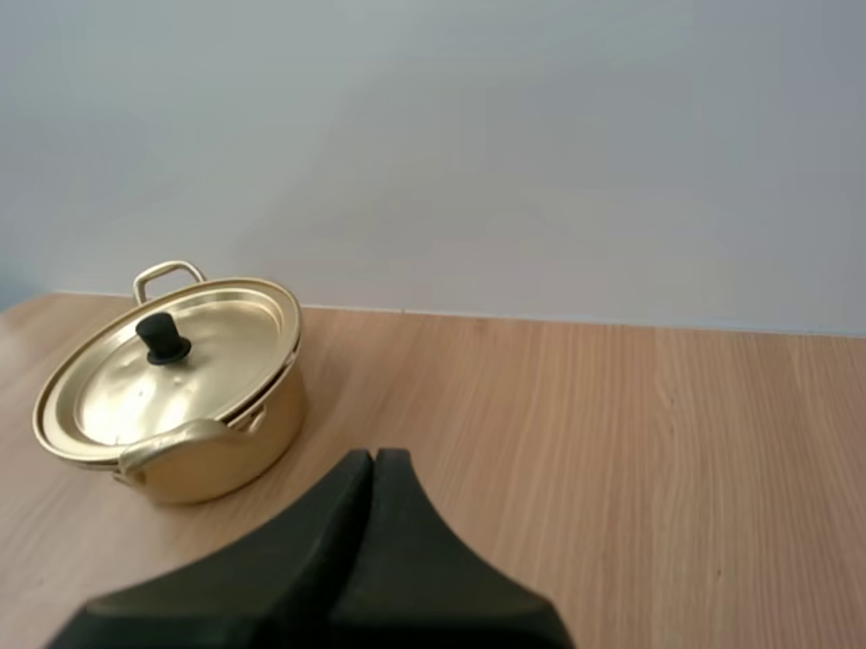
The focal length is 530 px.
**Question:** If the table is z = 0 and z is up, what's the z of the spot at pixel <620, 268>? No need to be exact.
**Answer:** 5 cm.

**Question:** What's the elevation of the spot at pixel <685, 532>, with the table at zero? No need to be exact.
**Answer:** 0 cm.

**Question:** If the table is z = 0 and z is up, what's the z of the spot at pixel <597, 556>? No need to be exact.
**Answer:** 0 cm.

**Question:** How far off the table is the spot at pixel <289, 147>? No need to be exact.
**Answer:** 15 cm.

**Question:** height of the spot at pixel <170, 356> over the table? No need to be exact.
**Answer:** 8 cm.

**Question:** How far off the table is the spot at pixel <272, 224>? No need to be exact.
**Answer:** 9 cm.

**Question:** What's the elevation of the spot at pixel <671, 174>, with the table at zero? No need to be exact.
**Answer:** 12 cm.

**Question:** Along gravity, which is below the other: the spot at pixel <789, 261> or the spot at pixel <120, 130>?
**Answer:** The spot at pixel <789, 261>.

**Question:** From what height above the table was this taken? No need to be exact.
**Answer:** 27 cm.

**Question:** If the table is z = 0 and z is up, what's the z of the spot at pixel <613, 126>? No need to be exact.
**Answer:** 15 cm.

